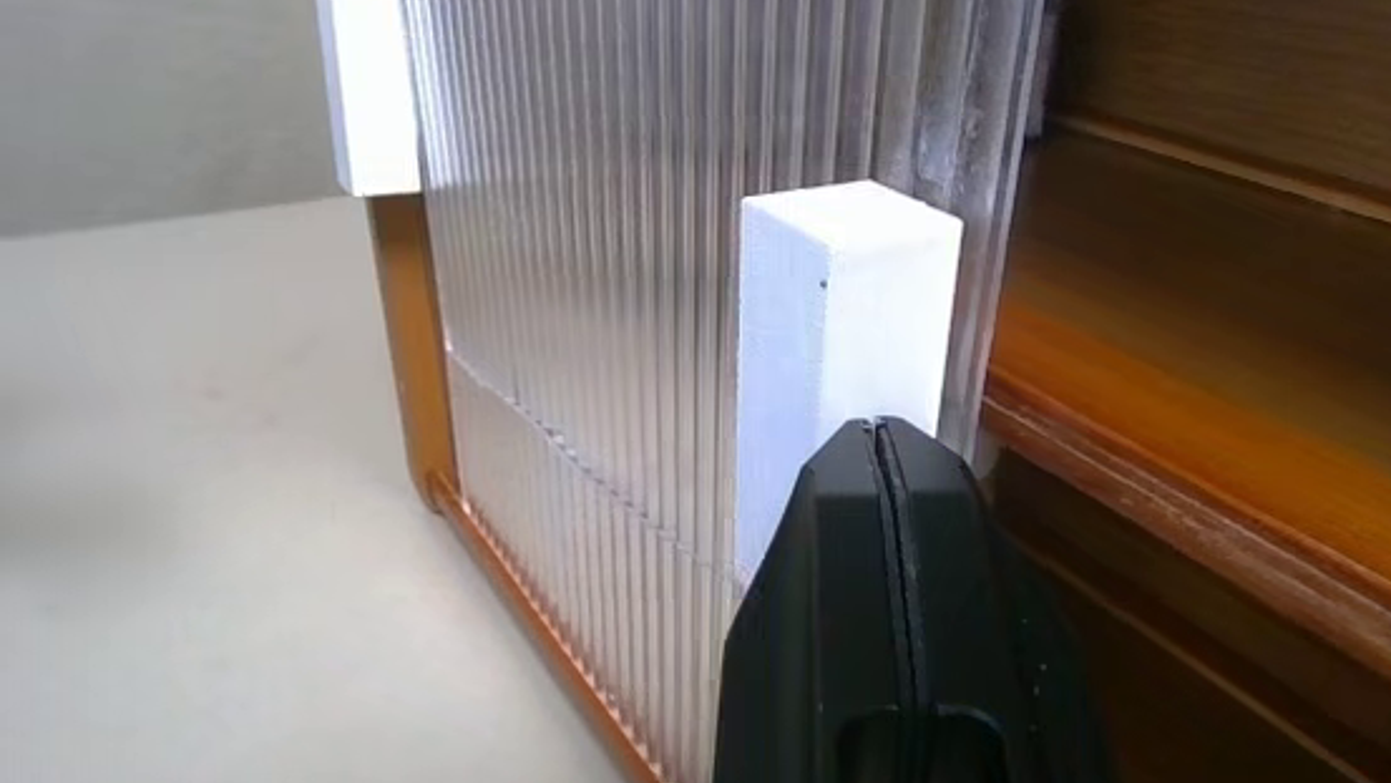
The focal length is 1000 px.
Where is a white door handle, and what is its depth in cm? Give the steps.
Location: (843, 361)
Edge pixels: (738, 383), (942, 388)
Apparent size = sqrt((942 - 738)^2 + (388 - 383)^2) = 204 px
Physical size: about 2.3 cm
Depth = focal length * physical size / apparent size = 1000 * 2.3 / 204 = 11.3 cm
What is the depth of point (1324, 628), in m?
0.133
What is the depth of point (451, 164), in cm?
23.4
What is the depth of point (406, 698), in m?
0.283
